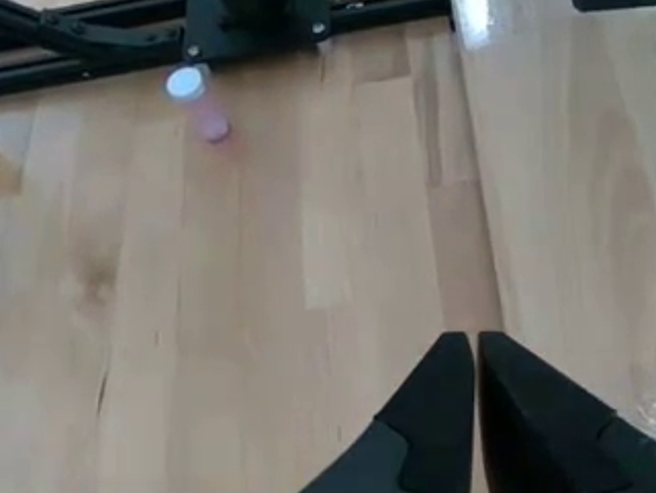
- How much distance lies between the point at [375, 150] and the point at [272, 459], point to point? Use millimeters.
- 235 millimeters
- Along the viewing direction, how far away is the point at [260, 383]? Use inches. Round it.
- 18 inches
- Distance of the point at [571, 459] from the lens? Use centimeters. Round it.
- 6 centimeters
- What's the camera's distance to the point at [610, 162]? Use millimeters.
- 401 millimeters
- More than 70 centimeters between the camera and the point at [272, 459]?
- no
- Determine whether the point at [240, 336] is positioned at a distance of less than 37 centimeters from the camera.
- no
